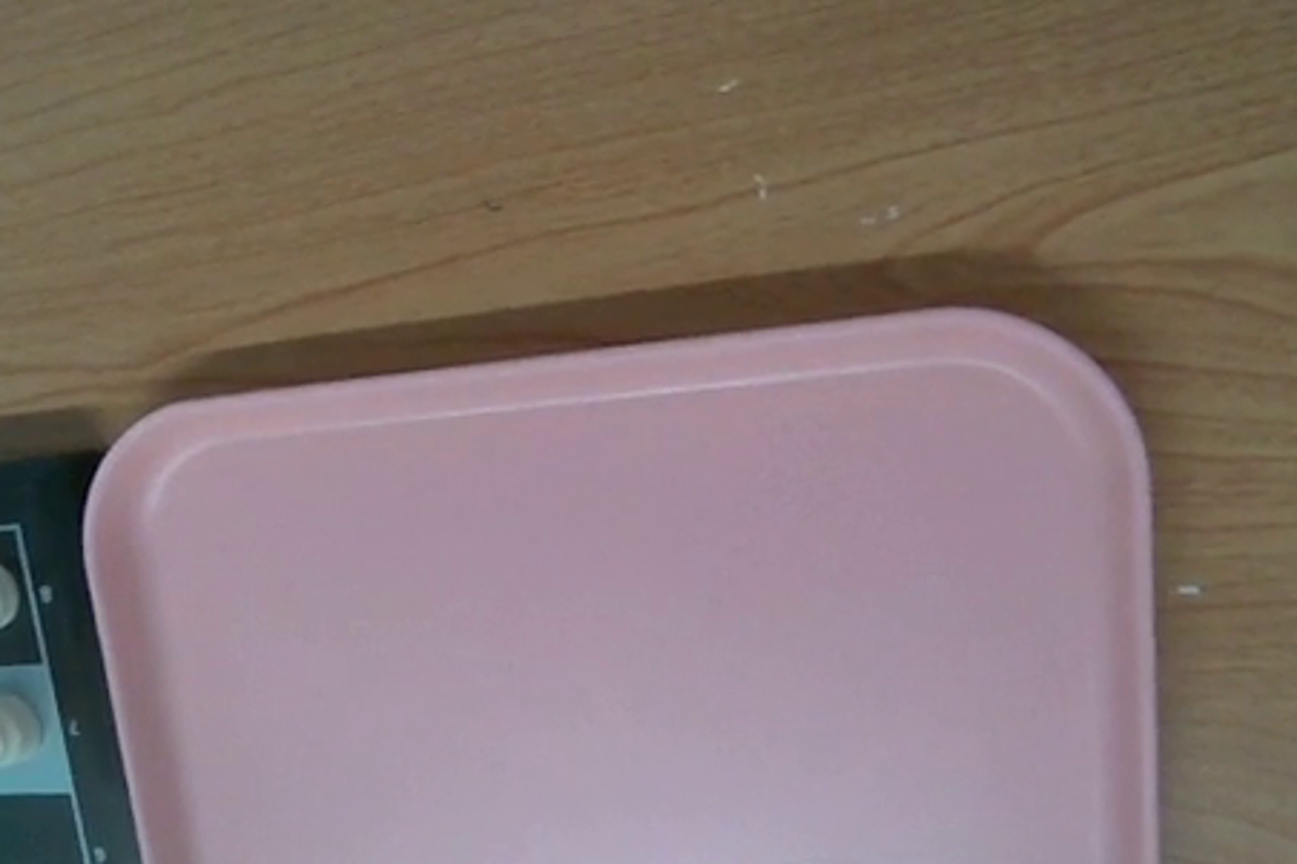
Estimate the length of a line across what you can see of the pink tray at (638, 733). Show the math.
Real size ≈ 21.9 cm
Edges: (139, 816), (1151, 792)
Size in the image = √((1151 − 139)² + (816 − 792)²) = 1012 px
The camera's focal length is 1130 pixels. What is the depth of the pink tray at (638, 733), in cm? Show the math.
Depth = focal length × real size / size in the image = 1130 × 21.9 / 1012 = 24.5 cm
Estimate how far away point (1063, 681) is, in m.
0.21
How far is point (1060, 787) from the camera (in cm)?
21.9
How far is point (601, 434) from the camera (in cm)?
22.8
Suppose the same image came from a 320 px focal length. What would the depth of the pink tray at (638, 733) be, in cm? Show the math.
Depth = focal length × real size / size in the image = 320 × 21.9 / 1012 = 6.9 cm
